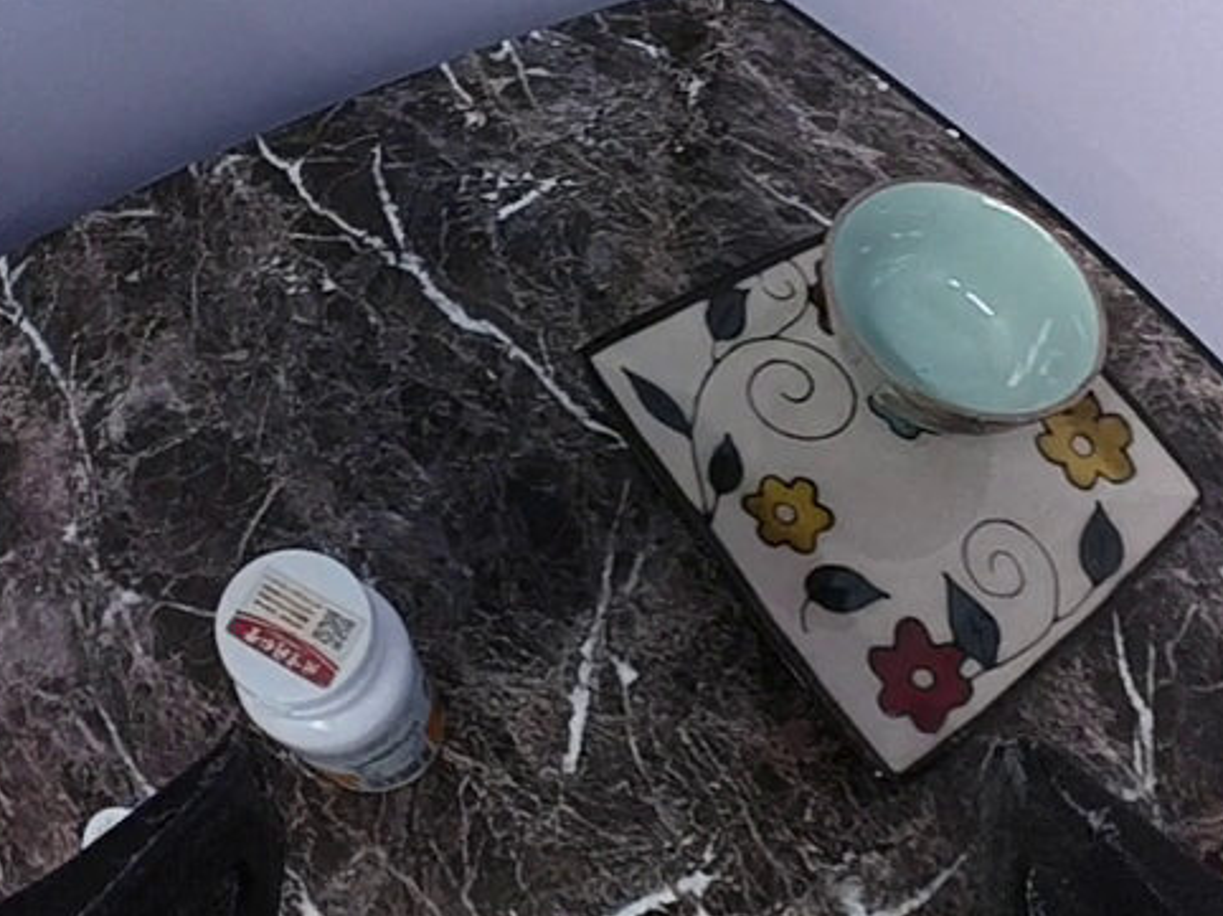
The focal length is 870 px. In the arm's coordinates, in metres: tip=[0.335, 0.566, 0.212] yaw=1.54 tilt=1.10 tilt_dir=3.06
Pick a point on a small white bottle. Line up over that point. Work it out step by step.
Small white bottle: at (315, 653)
Where the gripper would land: (580, 883)
Offset right in the image ≈ -0.066 m
Offset up in the image ≈ 0.044 m
Image right, in the arm's axes = (cos(yaw), sin(yaw)) = (cos(1.54), sin(1.54)) = (0.031, 1.000)
Image up, in the arm's axes = (-sin(yaw), cos(yaw)) = (-1.000, 0.031)
Move = offset right · image right + offset up · image up = -0.066 · (0.031, 1.000) + 0.044 · (-1.000, 0.031) = (-0.046, -0.065) m
New position = tip + move = (0.335, 0.566) + (-0.046, -0.065) = (0.289, 0.501) m
Distance to move = √((-0.046)² + (-0.065)²) = 0.080 m
Already lined up (within 0.02 m)? 0.080 ≥ 0.02, so no
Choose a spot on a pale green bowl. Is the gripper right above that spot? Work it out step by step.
Pale green bowl: at (975, 315)
Where the gripper would land: (580, 883)
Offset right in the image ≈ 0.161 m
Offset up in the image ≈ 0.211 m
Image right, in the arm's axes = (cos(yaw), sin(yaw)) = (cos(1.54), sin(1.54)) = (0.031, 1.000)
Image up, in the arm's axes = (-sin(yaw), cos(yaw)) = (-1.000, 0.031)
Move = offset right · image right + offset up · image up = 0.161 · (0.031, 1.000) + 0.211 · (-1.000, 0.031) = (-0.206, 0.168) m
New position = tip + move = (0.335, 0.566) + (-0.206, 0.168) = (0.129, 0.734) m
Distance to move = √((-0.206)² + 0.168²) = 0.266 m
Lined up (within 0.02 m)? 0.266 ≥ 0.02, so no
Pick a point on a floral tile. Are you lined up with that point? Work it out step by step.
Floral tile: at (914, 564)
Where the gripper would land: (580, 883)
Offset right in the image ≈ 0.125 m
Offset up in the image ≈ 0.113 m
Image right, in the arm's axes = (cos(yaw), sin(yaw)) = (cos(1.54), sin(1.54)) = (0.031, 1.000)
Image up, in the arm's axes = (-sin(yaw), cos(yaw)) = (-1.000, 0.031)
Move = offset right · image right + offset up · image up = 0.125 · (0.031, 1.000) + 0.113 · (-1.000, 0.031) = (-0.109, 0.129) m
New position = tip + move = (0.335, 0.566) + (-0.109, 0.129) = (0.226, 0.695) m
Distance to move = √((-0.109)² + 0.129²) = 0.169 m
Lined up (within 0.02 m)? 0.169 ≥ 0.02, so no
